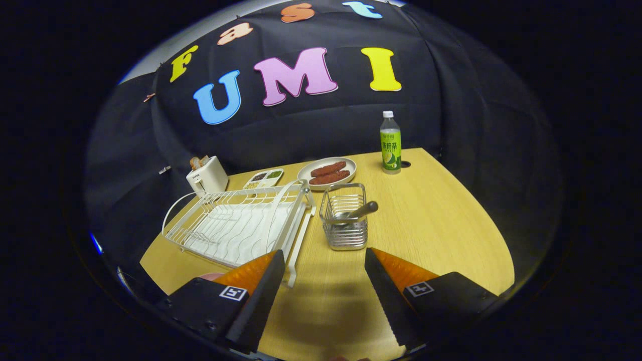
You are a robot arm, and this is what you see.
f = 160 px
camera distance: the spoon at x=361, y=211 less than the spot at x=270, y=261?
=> No
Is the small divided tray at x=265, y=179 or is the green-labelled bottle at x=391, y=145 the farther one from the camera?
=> small divided tray
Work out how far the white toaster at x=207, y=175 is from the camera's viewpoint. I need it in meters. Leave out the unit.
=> 0.528
